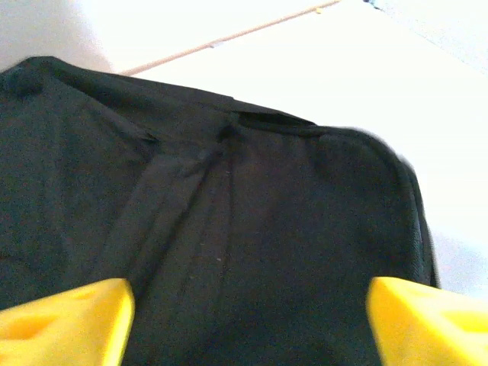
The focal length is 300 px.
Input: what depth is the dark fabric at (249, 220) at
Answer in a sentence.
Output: The z-distance from the camera to the dark fabric at (249, 220) is 25.6 centimeters.
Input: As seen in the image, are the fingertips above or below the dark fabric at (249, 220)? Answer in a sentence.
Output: In the image, the fingertips are below the dark fabric at (249, 220).
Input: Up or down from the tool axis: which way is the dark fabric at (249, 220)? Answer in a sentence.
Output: In the end effector's frame, pointing straight at the dark fabric at (249, 220) requires the gripper to move down.
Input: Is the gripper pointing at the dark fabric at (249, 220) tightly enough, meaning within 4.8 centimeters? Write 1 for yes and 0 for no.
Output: 0
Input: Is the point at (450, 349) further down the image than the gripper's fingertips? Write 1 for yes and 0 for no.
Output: 1.
